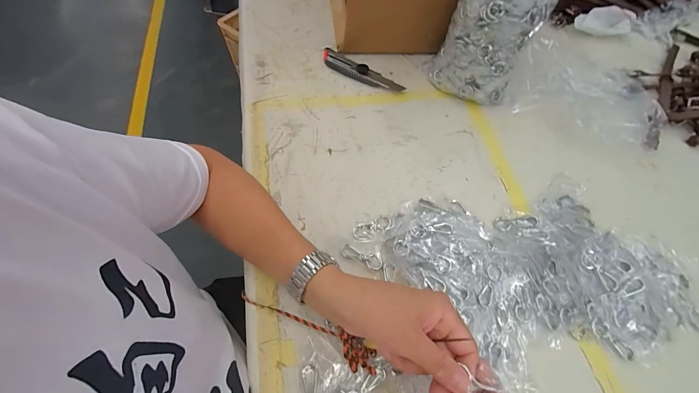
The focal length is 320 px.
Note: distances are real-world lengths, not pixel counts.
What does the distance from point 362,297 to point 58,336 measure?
20.9cm

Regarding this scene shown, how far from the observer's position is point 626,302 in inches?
15.57

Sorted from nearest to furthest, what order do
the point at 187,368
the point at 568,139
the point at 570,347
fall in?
1. the point at 187,368
2. the point at 570,347
3. the point at 568,139

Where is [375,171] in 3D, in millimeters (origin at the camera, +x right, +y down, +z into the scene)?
(41, -38, 490)

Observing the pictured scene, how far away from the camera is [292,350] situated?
35.9cm

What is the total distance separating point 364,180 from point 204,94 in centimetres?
153.5

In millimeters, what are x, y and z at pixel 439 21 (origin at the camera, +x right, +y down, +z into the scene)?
(169, -327, 590)

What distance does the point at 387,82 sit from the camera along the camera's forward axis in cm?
57.9

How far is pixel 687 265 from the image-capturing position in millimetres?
434

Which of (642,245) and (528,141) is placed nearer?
(642,245)

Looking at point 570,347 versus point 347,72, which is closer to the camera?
point 570,347

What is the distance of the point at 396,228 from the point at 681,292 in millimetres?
384

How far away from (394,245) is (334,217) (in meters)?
0.091

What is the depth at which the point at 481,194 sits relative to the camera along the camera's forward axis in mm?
483

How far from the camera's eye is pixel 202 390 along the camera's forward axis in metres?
0.273

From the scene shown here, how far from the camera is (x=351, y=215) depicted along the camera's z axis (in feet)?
1.471

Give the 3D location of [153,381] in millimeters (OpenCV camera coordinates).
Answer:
(-132, 125, 212)

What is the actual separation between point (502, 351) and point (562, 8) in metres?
0.738

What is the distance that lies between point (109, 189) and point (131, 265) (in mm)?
58

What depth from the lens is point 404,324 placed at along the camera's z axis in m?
0.282

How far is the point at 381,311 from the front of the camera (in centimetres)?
28.6

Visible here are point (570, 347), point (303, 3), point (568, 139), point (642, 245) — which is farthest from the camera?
point (303, 3)
